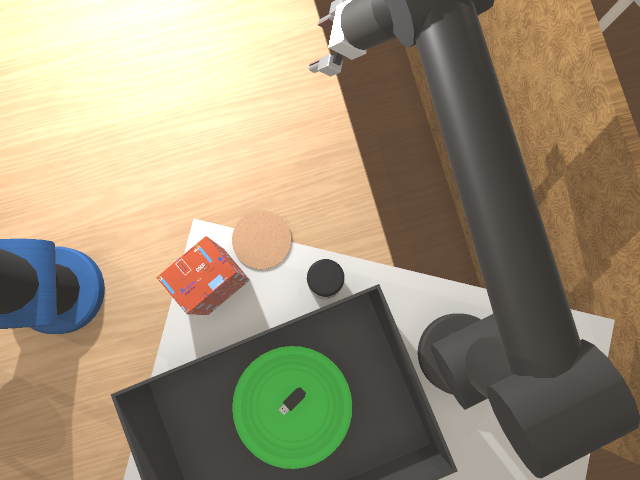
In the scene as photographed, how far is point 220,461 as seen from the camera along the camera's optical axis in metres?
0.983

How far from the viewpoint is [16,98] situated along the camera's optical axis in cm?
105.9

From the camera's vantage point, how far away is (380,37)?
0.802 m

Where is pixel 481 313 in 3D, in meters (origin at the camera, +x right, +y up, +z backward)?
(0.256, -0.117, -1.014)

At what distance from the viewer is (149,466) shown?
0.854m

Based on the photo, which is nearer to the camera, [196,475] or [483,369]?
[483,369]

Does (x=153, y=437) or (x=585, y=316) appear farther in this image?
(x=585, y=316)

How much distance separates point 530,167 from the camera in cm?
126.4

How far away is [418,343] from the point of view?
39.71 inches

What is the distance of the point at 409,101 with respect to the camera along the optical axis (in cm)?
195.5

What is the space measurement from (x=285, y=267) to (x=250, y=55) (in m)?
0.361

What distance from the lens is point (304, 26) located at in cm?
107.4

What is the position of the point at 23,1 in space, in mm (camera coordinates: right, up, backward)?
(-501, 403, -1079)

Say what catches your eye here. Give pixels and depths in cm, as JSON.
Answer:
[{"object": "coaster", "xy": [261, 239], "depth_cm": 102.4}, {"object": "plug", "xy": [292, 400], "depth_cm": 98.3}]

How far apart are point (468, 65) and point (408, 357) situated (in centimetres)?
37.9

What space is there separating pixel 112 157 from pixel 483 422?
0.729m

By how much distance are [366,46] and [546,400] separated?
496mm

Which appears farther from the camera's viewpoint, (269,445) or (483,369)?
(269,445)
